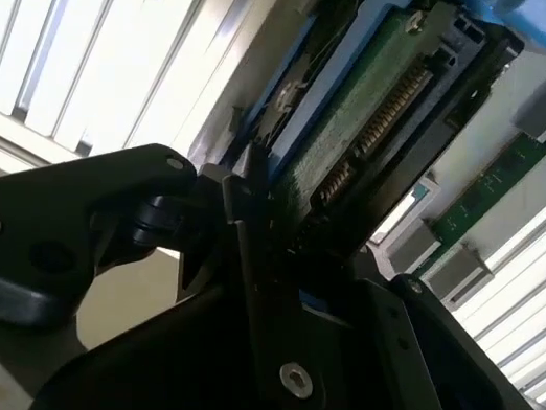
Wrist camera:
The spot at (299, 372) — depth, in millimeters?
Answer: Estimated at 68 mm.
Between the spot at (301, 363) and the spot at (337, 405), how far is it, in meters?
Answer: approx 0.012 m
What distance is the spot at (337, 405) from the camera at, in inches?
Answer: Estimated at 2.9 in.
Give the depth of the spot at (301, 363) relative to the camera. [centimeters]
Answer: I'd say 7.0 cm.
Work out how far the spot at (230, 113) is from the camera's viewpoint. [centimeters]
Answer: The depth is 23.9 cm.
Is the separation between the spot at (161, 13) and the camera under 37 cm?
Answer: yes
